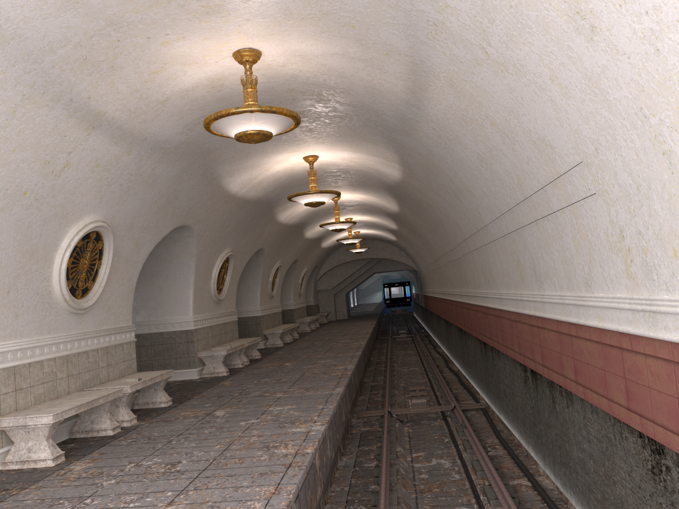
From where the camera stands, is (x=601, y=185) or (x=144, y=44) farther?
(x=144, y=44)

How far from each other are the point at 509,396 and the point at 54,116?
7521 mm

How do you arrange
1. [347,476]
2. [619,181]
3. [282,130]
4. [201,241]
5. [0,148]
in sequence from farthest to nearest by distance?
[201,241]
[347,476]
[282,130]
[0,148]
[619,181]

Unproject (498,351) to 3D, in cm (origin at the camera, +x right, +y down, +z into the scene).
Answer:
(270, 164, 996)

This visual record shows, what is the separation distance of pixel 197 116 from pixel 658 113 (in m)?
5.73

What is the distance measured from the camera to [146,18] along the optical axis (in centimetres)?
508

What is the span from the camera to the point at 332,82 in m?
6.96

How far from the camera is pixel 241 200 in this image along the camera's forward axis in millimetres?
11904

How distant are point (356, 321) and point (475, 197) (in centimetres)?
2128

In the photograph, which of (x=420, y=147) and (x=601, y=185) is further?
(x=420, y=147)

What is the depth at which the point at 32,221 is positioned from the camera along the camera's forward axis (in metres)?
6.22

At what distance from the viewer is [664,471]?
12.9ft

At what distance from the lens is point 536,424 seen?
766 centimetres

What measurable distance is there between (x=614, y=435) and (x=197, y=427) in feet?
14.7

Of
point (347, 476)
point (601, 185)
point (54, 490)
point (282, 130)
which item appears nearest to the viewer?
point (601, 185)

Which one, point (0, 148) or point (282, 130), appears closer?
point (0, 148)

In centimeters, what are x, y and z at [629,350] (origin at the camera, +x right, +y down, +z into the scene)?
(201, 67, 408)

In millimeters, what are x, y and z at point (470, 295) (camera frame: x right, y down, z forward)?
(2647, 824, 11884)

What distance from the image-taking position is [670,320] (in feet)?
11.1

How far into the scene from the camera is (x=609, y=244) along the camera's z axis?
4150mm

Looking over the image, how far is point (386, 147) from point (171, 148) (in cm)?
337

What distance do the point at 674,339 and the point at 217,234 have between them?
9.88 meters

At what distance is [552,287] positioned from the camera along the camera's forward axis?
19.1ft
